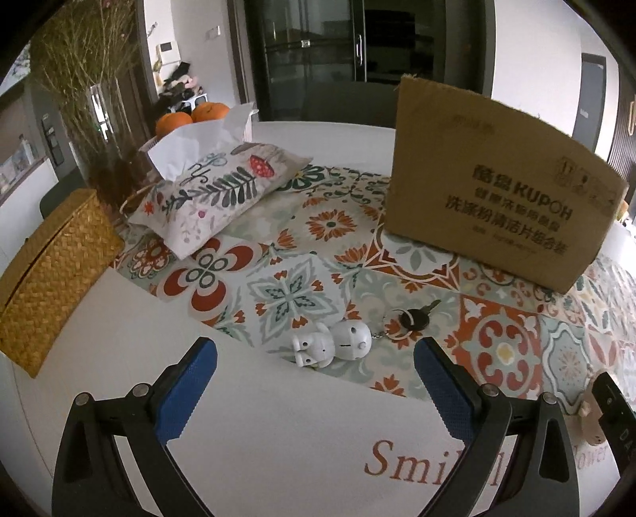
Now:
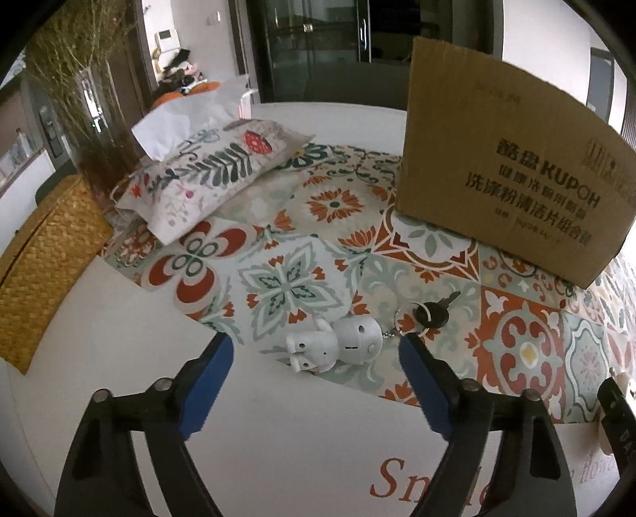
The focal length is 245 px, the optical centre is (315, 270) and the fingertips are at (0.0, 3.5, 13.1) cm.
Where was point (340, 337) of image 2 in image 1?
[336, 337]
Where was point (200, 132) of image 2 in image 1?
[209, 155]
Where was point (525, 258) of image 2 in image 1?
[504, 269]
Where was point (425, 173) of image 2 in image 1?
[410, 197]
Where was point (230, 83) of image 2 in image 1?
[236, 110]
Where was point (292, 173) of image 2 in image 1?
[292, 195]
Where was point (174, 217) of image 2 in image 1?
[189, 235]
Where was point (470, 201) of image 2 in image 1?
[450, 220]
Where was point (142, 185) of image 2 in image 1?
[155, 203]
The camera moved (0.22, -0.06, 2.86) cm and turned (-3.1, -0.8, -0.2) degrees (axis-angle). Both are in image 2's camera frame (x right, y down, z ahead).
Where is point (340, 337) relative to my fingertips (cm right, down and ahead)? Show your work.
Same point in image 1: (336, 337)
Lens distortion: small
Without the rotation = (336, 337) rotated by (3.1, 0.8, 0.2) degrees = (339, 323)
Disparity in y = 323 - 337 = -14 px
Pixels from centre = 323 - 270 = 53 px
Depth = (focal length * move down - pixels from centre * move ahead) / disparity = (245 * (-0.06) - 53 * 2.86) / (-14) = (-14.7 - 151.58) / (-14) = -166.28 / (-14) = 11.9 cm
Right of the camera: about 1.3 cm
Down from the camera: about 3.4 cm
From the fingertips = (right, down, depth) - fingertips = (1.3, 3.4, 11.9) - (0.0, 3.5, 13.1) = (1.3, -0.1, -1.2) cm
If I closed now, would that point be between the fingertips? yes
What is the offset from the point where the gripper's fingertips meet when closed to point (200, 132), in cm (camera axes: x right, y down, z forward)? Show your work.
Same point in image 1: (209, 155)
Lens distortion: too large to triangulate
Depth by eye: about 21.1 cm
Right of the camera: about -12.3 cm
Down from the camera: about -14.8 cm
From the fingertips = (right, down, depth) - fingertips = (-12.3, -14.8, 21.1) - (0.0, 3.5, 13.1) = (-12.3, -18.3, 8.0) cm
If I closed now, would that point be between the fingertips? no
